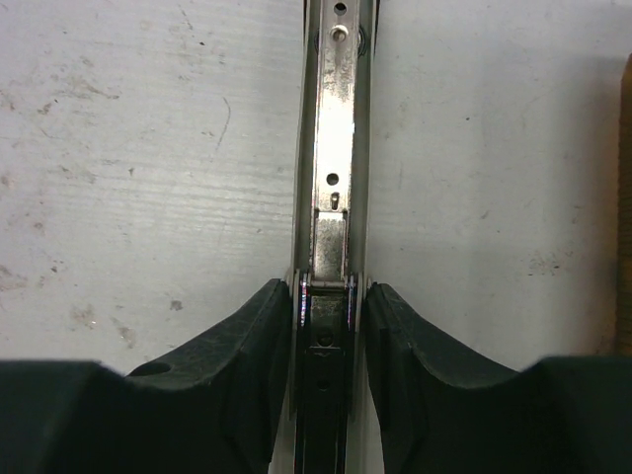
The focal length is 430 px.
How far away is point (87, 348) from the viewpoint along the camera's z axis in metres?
0.16

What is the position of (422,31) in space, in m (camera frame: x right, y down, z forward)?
(0.041, -0.080, 0.163)

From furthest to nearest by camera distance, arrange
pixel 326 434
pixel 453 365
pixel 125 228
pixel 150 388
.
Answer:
pixel 125 228 → pixel 326 434 → pixel 453 365 → pixel 150 388

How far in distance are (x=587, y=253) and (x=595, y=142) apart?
0.04 m

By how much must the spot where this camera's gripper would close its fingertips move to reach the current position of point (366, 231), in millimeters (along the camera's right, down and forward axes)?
(15, -20, 10)

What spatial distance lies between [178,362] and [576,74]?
177 mm

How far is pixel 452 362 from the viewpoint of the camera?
0.249ft

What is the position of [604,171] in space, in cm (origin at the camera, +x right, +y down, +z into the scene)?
(11.5, -2.6, 16.3)

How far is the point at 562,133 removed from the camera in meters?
0.16

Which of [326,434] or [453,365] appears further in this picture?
[326,434]

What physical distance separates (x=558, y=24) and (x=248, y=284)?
15.9cm

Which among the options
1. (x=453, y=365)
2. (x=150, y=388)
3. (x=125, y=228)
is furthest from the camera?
(x=125, y=228)

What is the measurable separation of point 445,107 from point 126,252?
5.16 inches

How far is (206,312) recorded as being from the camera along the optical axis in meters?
0.16

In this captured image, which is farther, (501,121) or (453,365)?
(501,121)

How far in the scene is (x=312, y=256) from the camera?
0.13m

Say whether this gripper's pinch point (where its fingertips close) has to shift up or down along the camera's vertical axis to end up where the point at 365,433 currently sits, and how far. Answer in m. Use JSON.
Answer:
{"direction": "down", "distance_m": 0.054}

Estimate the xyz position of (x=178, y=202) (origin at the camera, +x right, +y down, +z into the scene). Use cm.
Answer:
(-5.0, -1.2, 15.9)

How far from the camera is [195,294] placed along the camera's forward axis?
0.521 feet

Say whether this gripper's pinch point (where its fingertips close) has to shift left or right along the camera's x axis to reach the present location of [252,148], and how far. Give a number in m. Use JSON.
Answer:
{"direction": "left", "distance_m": 0.028}

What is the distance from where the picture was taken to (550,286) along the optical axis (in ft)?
0.53

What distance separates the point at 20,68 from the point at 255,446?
15.7cm

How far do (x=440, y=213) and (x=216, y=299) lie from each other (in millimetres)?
90

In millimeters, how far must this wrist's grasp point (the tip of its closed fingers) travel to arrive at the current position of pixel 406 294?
32

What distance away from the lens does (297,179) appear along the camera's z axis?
0.525ft

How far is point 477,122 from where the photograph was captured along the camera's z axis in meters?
0.16

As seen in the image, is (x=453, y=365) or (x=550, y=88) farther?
(x=550, y=88)
